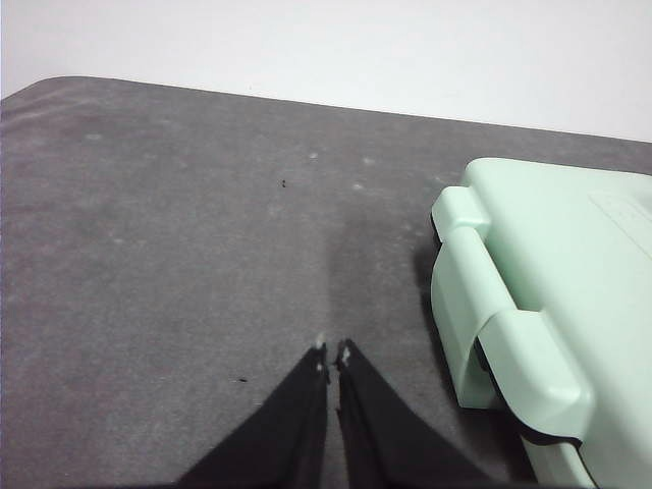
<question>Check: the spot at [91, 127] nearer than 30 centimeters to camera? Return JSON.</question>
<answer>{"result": false}</answer>
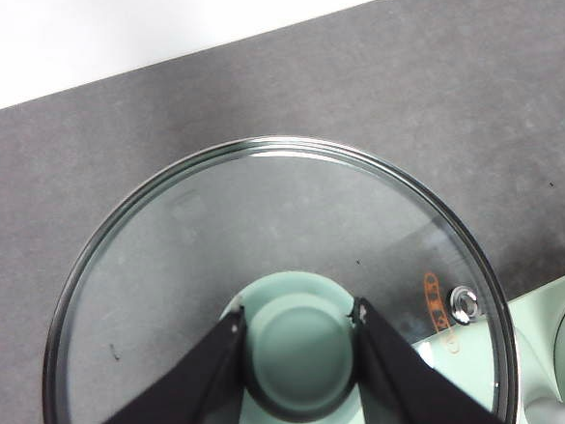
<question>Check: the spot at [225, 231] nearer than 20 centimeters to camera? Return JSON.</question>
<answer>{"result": false}</answer>
